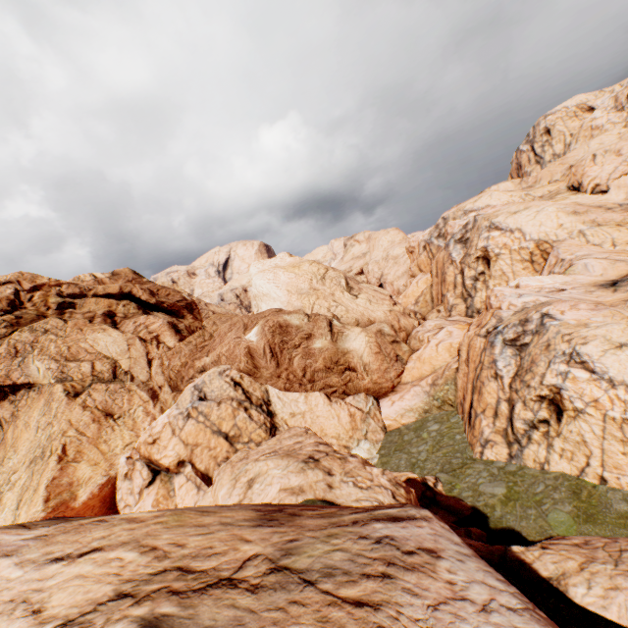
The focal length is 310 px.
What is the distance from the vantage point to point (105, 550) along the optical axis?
8.87ft

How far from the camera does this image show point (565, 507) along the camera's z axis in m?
14.0

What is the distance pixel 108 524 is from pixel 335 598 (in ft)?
7.83

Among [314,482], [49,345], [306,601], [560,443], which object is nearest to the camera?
[306,601]

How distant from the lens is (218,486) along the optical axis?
811cm

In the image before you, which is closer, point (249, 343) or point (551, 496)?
point (551, 496)

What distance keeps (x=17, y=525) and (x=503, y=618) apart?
452cm

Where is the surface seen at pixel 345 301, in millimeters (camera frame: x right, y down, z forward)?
(3926, -1510, 38656)

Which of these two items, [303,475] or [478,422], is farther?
[478,422]

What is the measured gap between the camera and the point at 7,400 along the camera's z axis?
1059 inches

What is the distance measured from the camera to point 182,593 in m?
2.20

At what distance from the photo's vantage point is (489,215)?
39.0 m

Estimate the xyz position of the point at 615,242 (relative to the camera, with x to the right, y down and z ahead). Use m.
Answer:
(27.82, -6.56, 28.95)

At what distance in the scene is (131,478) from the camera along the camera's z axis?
2488cm

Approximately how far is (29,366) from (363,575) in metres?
36.4

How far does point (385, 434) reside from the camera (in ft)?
92.5

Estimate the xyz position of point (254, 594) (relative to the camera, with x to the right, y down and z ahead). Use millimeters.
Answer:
(-414, 1952, 2188)

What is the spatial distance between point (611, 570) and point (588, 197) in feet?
173

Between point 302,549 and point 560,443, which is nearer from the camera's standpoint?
point 302,549

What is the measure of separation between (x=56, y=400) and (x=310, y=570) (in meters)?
33.1

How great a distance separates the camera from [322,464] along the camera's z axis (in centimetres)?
746

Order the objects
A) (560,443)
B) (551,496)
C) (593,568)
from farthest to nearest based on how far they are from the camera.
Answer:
(560,443) → (551,496) → (593,568)

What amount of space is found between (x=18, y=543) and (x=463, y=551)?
4188mm
